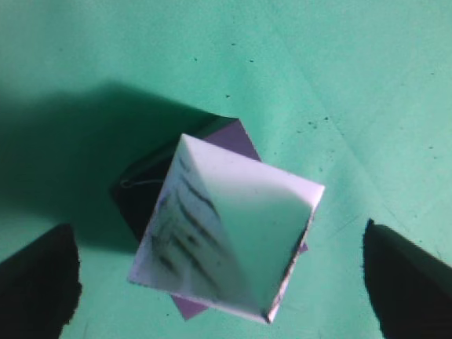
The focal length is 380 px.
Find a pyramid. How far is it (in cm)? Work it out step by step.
Pixel: (228, 230)
Endpoints: (200, 304), (254, 160)
Apparent span = √((254 − 200)² + (304 − 160)²) = 154 px
True span ≈ 4.9 cm
Distance from the camera = focal length × true span ÷ apparent span = 380 × 4.9 ÷ 154 = 12.1 cm
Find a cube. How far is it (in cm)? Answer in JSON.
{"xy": [138, 190], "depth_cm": 16.1}
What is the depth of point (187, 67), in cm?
22.1
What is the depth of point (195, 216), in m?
0.124
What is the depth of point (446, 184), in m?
0.243
